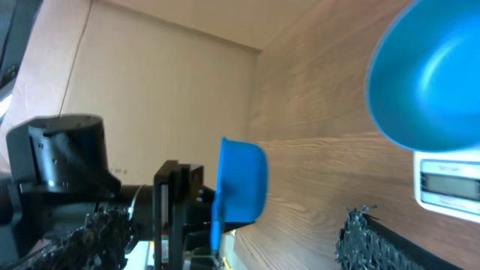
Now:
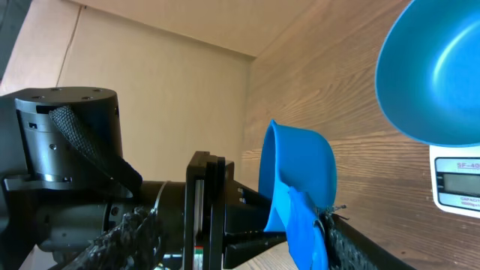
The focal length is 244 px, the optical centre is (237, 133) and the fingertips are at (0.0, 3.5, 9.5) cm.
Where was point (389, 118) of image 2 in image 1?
[378, 123]
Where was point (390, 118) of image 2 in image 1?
[379, 123]
